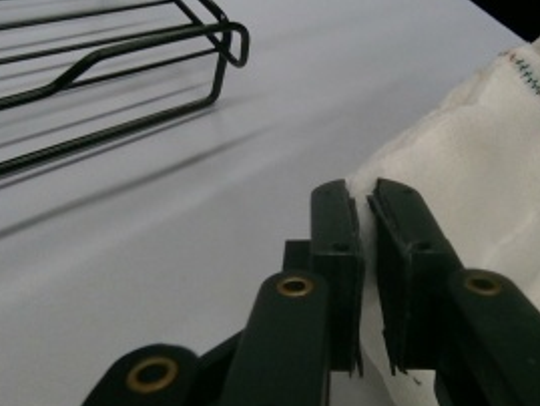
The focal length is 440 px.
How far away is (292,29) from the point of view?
268 mm

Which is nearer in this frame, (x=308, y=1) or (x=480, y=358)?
(x=480, y=358)

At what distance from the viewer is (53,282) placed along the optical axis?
14.8 centimetres

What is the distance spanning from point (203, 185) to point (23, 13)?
13.3 cm

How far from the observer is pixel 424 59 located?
281 millimetres

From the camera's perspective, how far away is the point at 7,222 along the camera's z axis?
158 millimetres

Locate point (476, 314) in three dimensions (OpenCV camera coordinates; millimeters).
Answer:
(29, 16, 58)

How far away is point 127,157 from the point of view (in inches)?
7.23

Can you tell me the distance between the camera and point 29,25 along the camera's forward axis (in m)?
0.218

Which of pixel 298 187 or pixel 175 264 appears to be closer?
pixel 175 264

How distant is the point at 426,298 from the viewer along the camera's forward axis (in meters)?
0.071

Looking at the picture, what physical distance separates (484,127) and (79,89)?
169mm

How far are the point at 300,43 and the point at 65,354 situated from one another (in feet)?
0.668

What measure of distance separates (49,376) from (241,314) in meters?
0.058

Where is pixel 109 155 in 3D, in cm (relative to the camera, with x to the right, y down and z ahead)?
(-6.4, -1.9, 18.2)

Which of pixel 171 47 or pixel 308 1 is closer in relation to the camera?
pixel 171 47

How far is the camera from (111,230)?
0.534 ft
